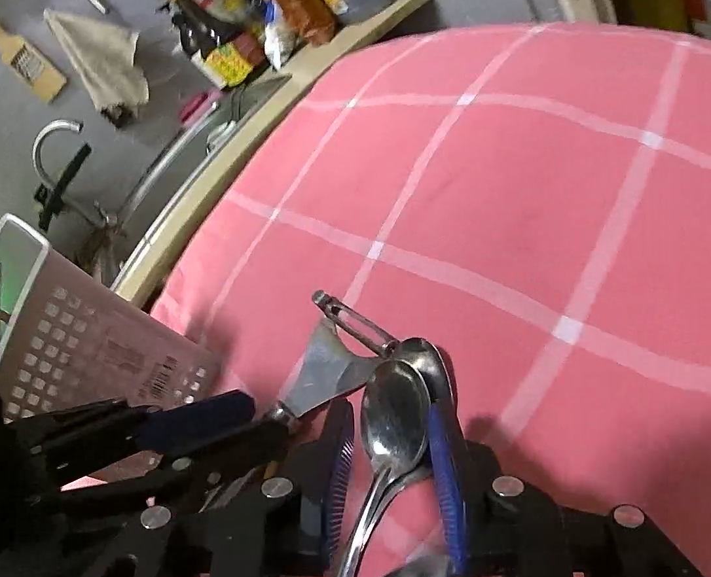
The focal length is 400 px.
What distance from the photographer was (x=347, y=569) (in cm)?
13.7

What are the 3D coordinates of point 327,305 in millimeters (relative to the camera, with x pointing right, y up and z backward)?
(-15, -9, -218)

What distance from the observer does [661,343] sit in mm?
113

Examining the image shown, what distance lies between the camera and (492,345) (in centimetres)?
15.4

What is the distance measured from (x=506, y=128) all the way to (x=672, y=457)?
0.18 metres

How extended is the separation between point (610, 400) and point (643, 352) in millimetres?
22

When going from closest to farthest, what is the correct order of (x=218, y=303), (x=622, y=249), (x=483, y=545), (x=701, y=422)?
(x=483, y=545) < (x=701, y=422) < (x=622, y=249) < (x=218, y=303)

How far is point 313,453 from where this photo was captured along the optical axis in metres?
0.09

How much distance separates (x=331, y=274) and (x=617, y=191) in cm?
15.7

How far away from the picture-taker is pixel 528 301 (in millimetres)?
154

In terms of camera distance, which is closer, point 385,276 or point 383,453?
point 383,453

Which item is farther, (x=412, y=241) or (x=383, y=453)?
(x=412, y=241)

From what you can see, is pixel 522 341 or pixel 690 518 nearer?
pixel 690 518

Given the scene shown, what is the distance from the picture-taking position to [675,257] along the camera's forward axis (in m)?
0.12

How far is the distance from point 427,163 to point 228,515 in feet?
0.65

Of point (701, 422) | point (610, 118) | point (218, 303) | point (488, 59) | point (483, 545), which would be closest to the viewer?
point (483, 545)

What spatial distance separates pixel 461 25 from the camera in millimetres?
519

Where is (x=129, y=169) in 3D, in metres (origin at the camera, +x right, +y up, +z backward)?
(-0.527, 0.279, -0.801)

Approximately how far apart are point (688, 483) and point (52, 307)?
0.922ft

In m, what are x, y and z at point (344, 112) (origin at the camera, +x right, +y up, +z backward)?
(-0.011, 0.139, -0.298)

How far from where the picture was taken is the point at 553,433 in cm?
12.3

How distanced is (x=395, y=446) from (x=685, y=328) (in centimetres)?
12.1

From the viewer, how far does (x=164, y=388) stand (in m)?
0.22
